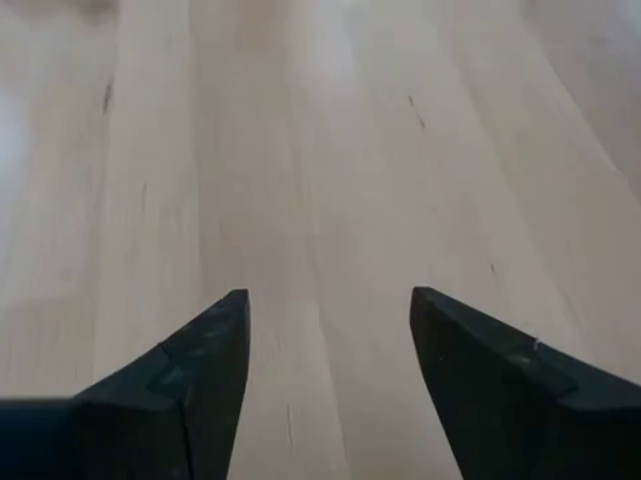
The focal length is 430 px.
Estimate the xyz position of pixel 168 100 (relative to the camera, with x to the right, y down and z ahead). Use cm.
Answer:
(-8.6, -7.9, 23.9)

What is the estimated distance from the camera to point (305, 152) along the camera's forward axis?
21.7cm

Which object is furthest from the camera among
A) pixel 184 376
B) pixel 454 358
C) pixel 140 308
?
pixel 140 308

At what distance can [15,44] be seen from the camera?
0.893ft

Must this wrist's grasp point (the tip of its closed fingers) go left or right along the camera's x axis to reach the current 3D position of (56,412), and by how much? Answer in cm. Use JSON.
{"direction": "left", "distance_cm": 2.3}

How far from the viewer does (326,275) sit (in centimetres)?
18.5

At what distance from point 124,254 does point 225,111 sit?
0.095 metres

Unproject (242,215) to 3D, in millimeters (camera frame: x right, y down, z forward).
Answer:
(-37, -12, 201)

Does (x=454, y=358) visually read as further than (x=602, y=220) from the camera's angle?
No

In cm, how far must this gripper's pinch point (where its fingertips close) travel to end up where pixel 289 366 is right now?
6.7

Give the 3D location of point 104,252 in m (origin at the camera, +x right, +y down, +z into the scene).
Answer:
(-0.101, 0.006, 0.194)

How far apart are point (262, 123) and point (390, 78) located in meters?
0.074

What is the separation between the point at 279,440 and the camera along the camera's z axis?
15.5 centimetres

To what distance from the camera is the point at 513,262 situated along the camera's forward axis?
0.185 meters

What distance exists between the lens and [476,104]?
226 mm

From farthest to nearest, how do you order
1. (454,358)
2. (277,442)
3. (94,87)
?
(94,87)
(277,442)
(454,358)

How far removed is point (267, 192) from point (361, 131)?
0.190ft

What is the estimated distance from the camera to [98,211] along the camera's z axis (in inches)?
8.09

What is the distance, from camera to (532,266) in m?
0.184

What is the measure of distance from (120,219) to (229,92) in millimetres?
93

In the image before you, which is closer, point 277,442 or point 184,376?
point 184,376

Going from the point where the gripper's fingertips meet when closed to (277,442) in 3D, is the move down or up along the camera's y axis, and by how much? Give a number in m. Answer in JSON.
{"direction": "down", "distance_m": 0.055}

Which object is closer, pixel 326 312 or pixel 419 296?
pixel 419 296

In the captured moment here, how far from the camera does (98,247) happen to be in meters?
0.196

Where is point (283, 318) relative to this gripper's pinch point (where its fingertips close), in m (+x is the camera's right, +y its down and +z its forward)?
(-0.017, 0.013, 0.067)

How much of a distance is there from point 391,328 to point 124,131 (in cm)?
17.5

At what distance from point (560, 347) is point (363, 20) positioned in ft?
0.674
